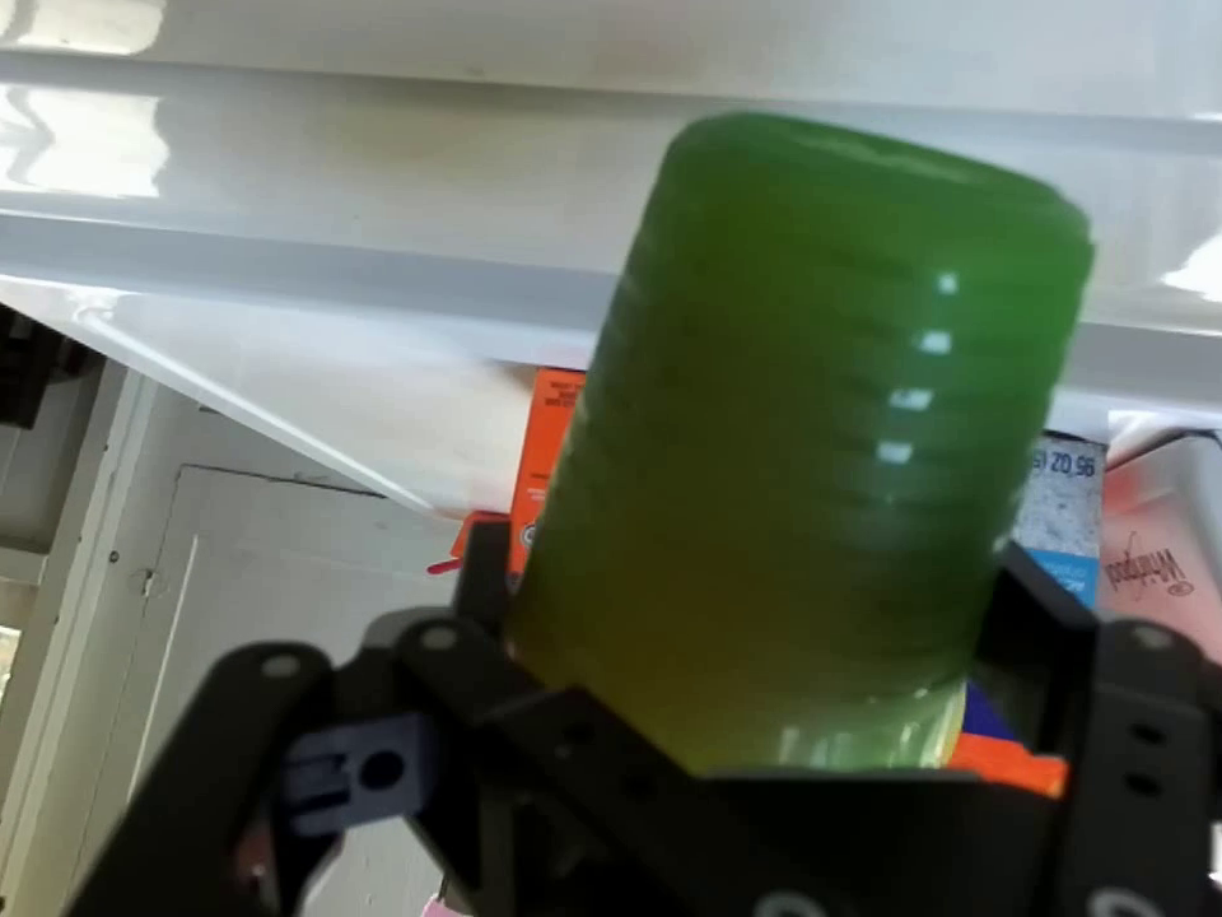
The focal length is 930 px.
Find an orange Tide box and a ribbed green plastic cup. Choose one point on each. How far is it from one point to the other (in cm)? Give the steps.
Orange Tide box: at (541, 418), depth ≈ 38.6 cm
Ribbed green plastic cup: at (784, 498), depth ≈ 12.1 cm
Difference in the image plane ≈ 4.1 cm
Depth difference = 38.6 − 12.1 = 26.5 cm
Straight-line distance = √(difference in the image plane² + depth difference²) = √(4.1² + 26.5²) = 26.8 cm
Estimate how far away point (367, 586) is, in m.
1.381
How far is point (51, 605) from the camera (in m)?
1.377
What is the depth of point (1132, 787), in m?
0.085
